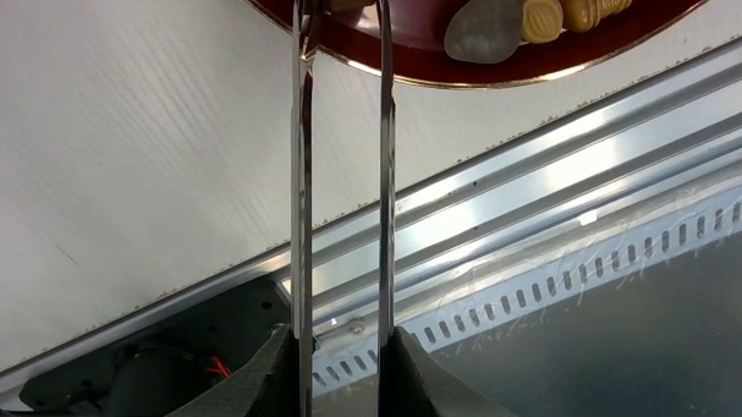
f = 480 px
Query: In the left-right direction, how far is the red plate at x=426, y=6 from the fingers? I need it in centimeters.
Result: right 3.7 centimeters
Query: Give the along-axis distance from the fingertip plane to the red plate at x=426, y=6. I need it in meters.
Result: 0.146 meters
